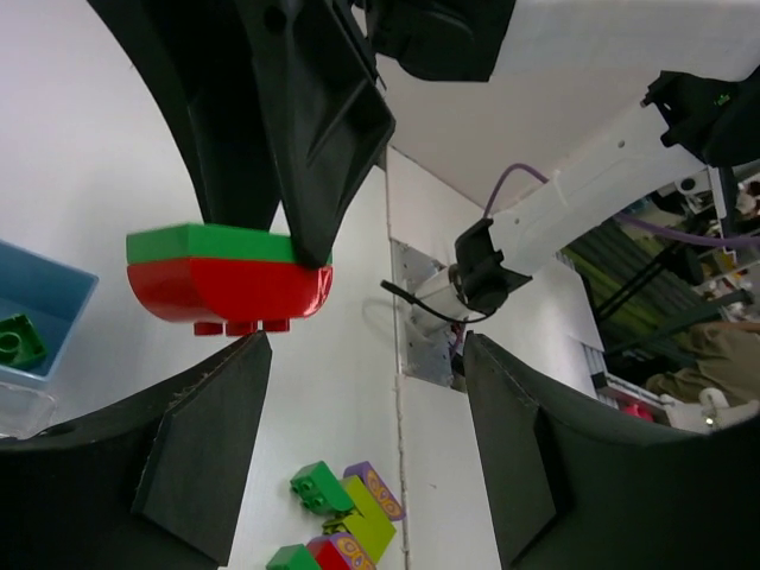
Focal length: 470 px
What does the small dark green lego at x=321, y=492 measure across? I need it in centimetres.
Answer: roughly 4 centimetres
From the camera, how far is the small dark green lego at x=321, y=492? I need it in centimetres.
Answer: roughly 38 centimetres
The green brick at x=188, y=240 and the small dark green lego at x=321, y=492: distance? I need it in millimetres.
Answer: roughly 317 millimetres
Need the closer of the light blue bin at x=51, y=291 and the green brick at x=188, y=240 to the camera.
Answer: the green brick
